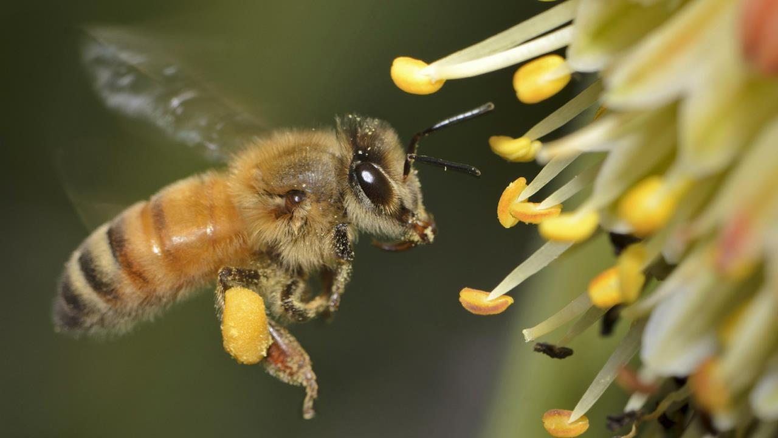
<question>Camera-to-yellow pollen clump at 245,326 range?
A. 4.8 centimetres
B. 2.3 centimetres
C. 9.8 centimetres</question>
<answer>A. 4.8 centimetres</answer>
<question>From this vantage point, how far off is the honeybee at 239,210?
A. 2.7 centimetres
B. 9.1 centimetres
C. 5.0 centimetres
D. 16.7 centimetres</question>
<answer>C. 5.0 centimetres</answer>
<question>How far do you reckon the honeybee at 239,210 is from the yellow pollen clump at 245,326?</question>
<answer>0.4 centimetres</answer>
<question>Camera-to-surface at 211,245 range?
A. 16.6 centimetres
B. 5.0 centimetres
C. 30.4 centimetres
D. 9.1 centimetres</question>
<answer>B. 5.0 centimetres</answer>
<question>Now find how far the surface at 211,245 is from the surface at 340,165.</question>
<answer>0.5 centimetres</answer>
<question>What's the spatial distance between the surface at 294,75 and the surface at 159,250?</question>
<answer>1.8 centimetres</answer>
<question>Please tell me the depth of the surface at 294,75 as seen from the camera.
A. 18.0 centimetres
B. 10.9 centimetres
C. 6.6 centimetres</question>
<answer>C. 6.6 centimetres</answer>
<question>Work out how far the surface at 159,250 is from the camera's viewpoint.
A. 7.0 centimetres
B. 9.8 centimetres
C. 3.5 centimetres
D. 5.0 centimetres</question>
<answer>D. 5.0 centimetres</answer>
